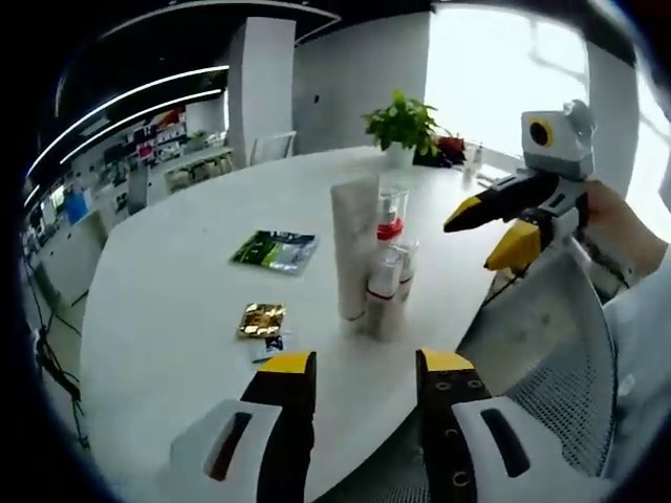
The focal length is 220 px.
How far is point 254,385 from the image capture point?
0.242ft

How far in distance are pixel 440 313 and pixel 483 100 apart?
7.542ft

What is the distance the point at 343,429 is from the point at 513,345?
22.7 cm

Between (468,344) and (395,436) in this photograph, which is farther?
(468,344)

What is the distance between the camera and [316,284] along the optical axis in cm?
33.9

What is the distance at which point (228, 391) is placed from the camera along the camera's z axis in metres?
0.187

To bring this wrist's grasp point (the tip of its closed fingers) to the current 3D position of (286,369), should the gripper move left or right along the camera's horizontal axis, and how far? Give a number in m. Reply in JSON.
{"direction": "left", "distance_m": 0.029}

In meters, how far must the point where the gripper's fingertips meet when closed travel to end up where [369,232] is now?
0.108

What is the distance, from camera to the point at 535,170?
0.537ft

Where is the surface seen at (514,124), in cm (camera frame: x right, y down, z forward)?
(150.3, -126.8, 142.7)

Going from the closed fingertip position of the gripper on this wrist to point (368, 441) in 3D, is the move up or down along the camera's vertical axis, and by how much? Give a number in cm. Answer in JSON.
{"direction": "down", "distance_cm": 12.8}

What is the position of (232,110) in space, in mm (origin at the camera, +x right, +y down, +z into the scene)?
(-1477, -1740, 1898)

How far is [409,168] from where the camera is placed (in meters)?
0.991

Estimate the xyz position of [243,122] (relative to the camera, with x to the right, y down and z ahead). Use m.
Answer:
(-1.252, -1.499, 1.895)

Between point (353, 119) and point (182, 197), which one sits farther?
point (353, 119)

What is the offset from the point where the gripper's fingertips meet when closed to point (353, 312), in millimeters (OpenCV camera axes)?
(0, 12, 119)

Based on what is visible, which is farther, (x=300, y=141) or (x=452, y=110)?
(x=300, y=141)

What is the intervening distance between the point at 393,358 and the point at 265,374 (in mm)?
192

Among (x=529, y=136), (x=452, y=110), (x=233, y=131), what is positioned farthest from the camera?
(x=233, y=131)

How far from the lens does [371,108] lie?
2170 mm

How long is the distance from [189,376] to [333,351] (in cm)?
19.5

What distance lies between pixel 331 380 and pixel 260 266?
0.789 ft

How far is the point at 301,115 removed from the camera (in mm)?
2671

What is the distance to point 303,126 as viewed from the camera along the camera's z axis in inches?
108.12

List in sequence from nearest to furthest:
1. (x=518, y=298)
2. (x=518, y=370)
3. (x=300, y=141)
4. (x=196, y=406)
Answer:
(x=196, y=406) < (x=518, y=370) < (x=518, y=298) < (x=300, y=141)

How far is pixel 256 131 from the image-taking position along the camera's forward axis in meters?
2.081

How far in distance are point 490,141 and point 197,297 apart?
240.8 centimetres
